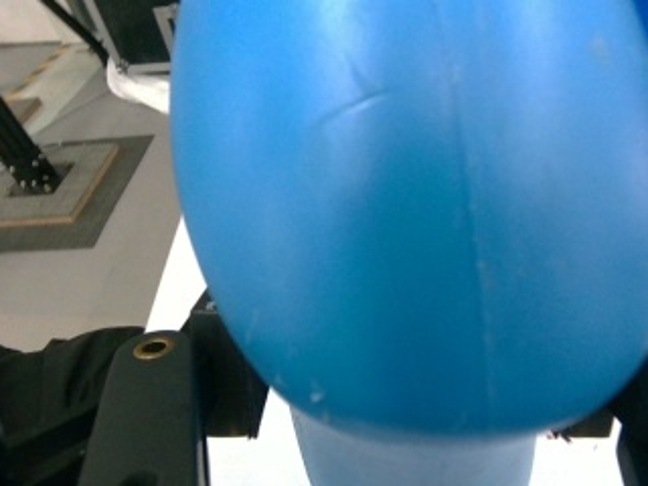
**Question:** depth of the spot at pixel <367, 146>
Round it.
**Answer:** It's 0.05 metres away.

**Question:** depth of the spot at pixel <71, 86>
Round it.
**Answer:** It's 2.15 metres away.

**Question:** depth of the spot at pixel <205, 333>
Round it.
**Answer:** It's 0.08 metres away.

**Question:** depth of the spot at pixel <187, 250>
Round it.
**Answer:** It's 0.34 metres away.

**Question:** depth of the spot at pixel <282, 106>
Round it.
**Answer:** It's 0.05 metres away.

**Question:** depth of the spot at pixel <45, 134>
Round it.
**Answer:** It's 1.84 metres away.

